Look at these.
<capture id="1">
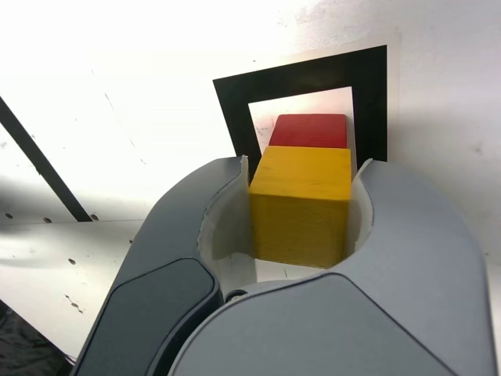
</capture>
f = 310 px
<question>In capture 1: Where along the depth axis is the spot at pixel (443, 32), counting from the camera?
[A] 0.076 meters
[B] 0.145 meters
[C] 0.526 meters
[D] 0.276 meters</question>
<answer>B</answer>
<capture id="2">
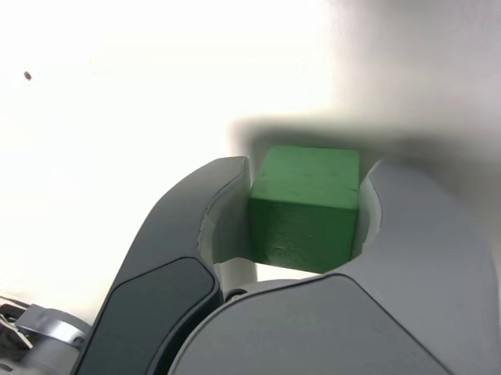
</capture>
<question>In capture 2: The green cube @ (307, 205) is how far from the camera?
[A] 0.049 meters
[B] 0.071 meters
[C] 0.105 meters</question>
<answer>C</answer>
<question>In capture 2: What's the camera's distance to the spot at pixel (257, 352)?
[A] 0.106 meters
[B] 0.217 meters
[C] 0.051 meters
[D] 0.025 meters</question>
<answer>C</answer>
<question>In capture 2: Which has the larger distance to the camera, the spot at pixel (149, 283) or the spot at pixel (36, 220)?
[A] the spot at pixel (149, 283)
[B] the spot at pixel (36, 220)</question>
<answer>B</answer>
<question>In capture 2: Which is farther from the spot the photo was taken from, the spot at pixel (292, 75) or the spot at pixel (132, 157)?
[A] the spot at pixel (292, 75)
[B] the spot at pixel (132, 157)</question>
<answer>B</answer>
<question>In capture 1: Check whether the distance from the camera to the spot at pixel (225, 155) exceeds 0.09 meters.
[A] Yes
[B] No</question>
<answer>A</answer>
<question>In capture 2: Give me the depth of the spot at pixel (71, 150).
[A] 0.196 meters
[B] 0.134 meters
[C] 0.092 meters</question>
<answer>A</answer>
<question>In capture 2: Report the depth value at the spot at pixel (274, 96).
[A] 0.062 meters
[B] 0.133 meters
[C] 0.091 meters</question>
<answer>B</answer>
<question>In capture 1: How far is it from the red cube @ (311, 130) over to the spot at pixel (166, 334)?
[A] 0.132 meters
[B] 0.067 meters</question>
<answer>A</answer>
